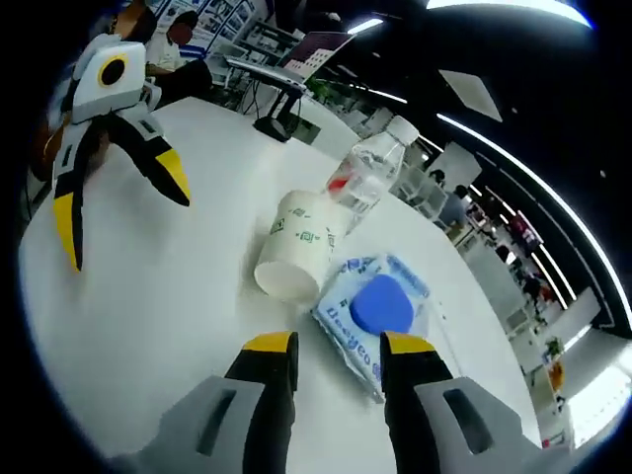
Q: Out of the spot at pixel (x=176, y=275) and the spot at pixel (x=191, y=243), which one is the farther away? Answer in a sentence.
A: Seen from the camera, of the spot at pixel (x=176, y=275) and the spot at pixel (x=191, y=243) the further one is the spot at pixel (x=191, y=243).
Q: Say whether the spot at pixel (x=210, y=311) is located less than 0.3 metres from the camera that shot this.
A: yes
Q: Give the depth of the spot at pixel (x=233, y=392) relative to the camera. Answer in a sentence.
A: In this image, the depth of the spot at pixel (x=233, y=392) is roughly 0.053 metres.
